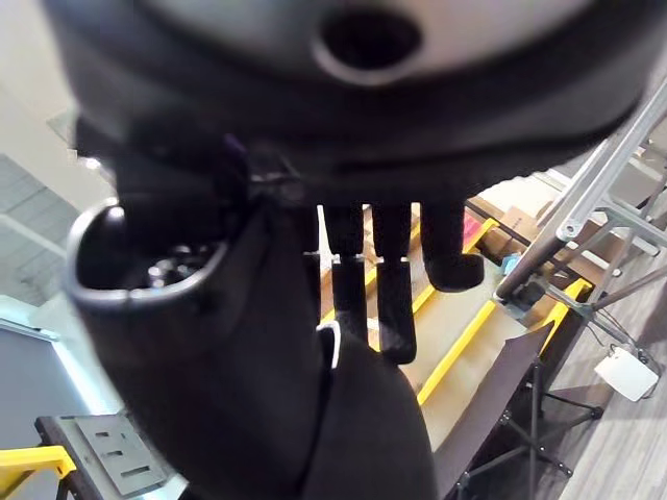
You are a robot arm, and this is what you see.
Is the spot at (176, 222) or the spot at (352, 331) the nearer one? The spot at (176, 222)
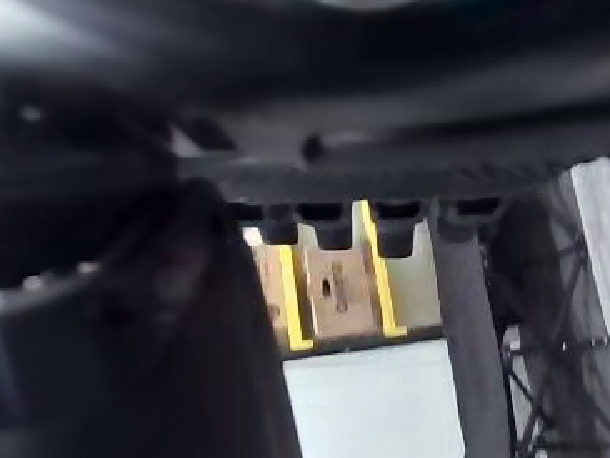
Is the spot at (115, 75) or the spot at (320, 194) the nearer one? The spot at (115, 75)
